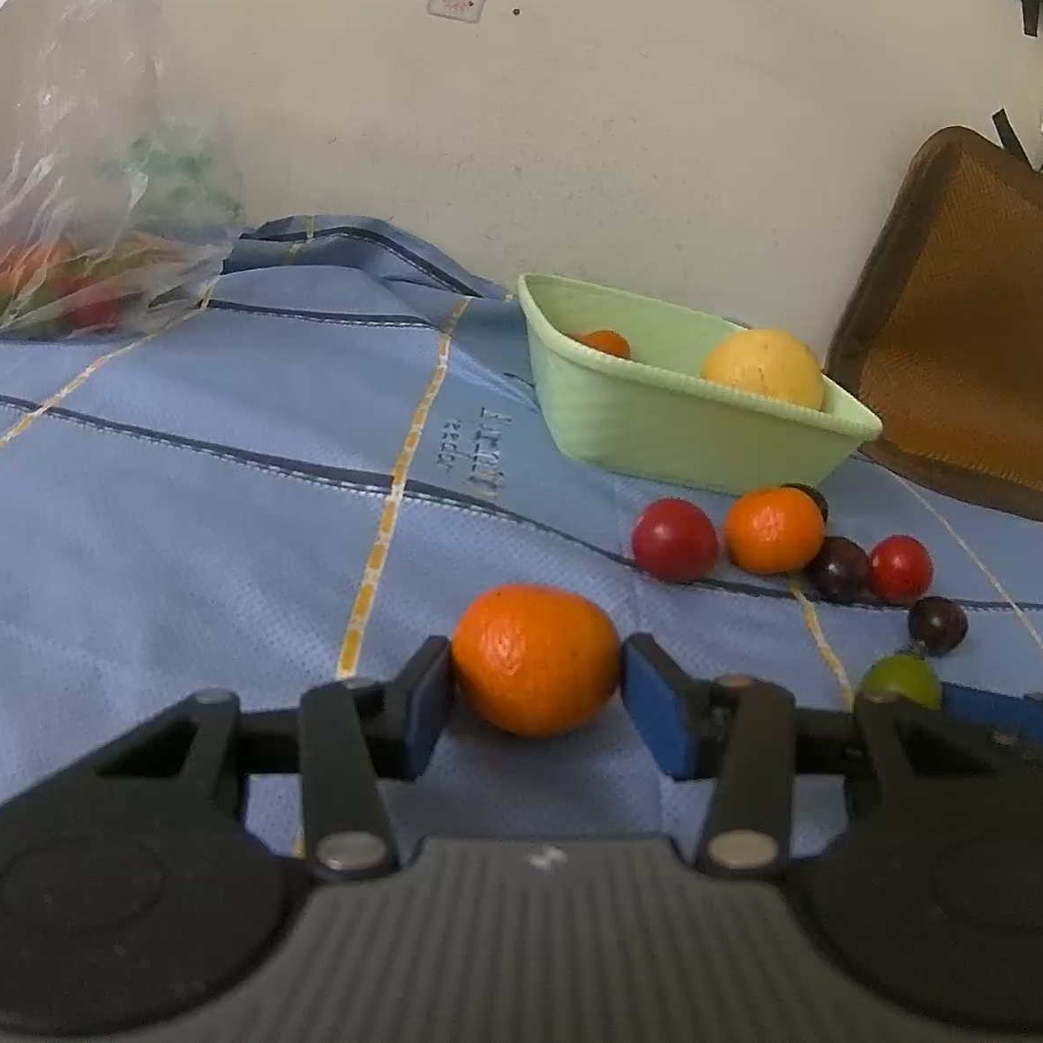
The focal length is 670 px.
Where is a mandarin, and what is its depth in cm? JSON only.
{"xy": [536, 657], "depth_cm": 13.3}
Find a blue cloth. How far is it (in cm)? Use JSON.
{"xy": [87, 529], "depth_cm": 16.7}
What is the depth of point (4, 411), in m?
0.20
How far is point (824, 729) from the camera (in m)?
0.09
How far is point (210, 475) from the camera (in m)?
0.20
